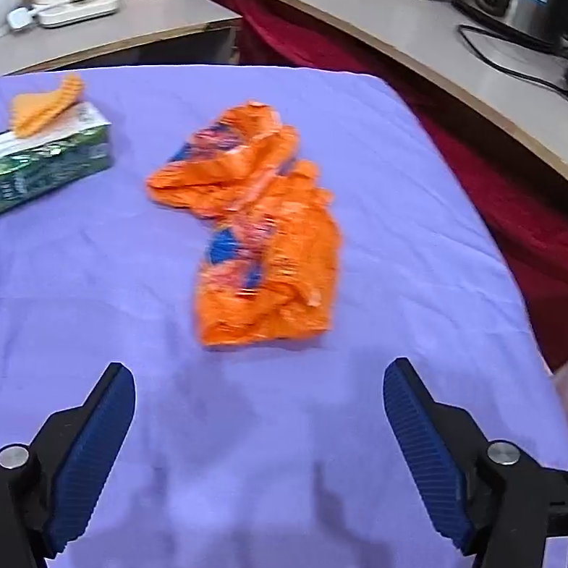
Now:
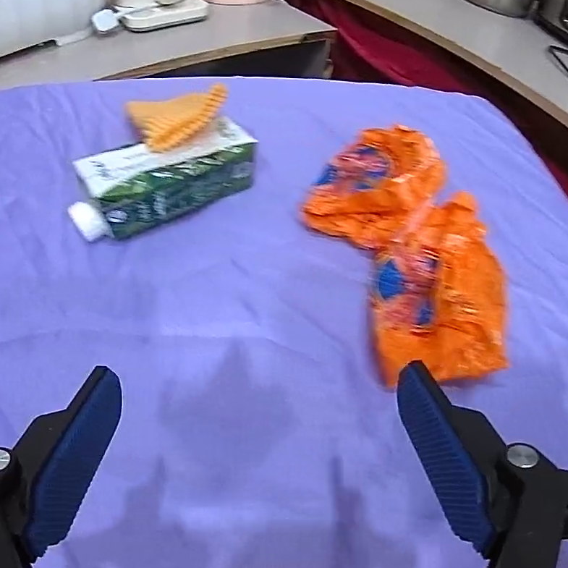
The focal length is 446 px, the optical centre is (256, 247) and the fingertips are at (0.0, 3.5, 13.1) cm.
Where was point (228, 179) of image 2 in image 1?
[86, 159]
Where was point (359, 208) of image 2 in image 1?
[198, 180]
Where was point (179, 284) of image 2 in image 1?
[33, 253]
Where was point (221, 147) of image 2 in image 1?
[77, 131]
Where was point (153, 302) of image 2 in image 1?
[10, 269]
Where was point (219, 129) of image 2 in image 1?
[78, 115]
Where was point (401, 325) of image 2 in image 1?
[226, 288]
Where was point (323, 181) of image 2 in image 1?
[177, 158]
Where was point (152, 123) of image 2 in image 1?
[18, 112]
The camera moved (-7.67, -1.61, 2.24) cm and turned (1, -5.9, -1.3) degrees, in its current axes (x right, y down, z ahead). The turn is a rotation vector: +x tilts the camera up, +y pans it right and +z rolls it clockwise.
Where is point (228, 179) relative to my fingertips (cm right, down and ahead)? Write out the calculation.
In image 1: (86, 159)
Lens distortion: too large to triangulate
Estimated depth ≈ 31.5 cm
Right of the camera = (x - centre x) · depth / focal length = (228 - 256) · 31.5 / 446 = -2.0 cm
Down from the camera = (y - centre y) · depth / focal length = (179 - 247) · 31.5 / 446 = -4.8 cm
From the fingertips = (right, down, depth) - fingertips = (-2.0, -4.8, 31.5) - (0.0, 3.5, 13.1) = (-2.0, -8.3, 18.4) cm
Is that point where the fingertips would close? no
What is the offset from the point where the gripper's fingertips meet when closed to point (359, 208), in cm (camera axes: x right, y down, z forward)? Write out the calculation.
In image 1: (198, 180)
Lens distortion: small
Without the rotation = (198, 180) rotated by (-1, 5.9, 1.3) degrees = (246, 188)
Parallax in x = 246 - 359 = -113 px
Pixels from centre = 246 - 256 = -10 px
Depth = (focal length · move right - pixels from centre · move ahead) / parallax = (446 · (-7.67) - (-10) · 2.24) / (-113) = (-3420.82 - (-22.4)) / (-113) = -3398.42 / (-113) = 30.1 cm
Right of the camera ≈ 7.1 cm
Down from the camera ≈ -2.7 cm
From the fingertips = (right, down, depth) - fingertips = (7.1, -2.7, 30.1) - (0.0, 3.5, 13.1) = (7.1, -6.2, 17.0) cm
Is that point where the fingertips would close? no
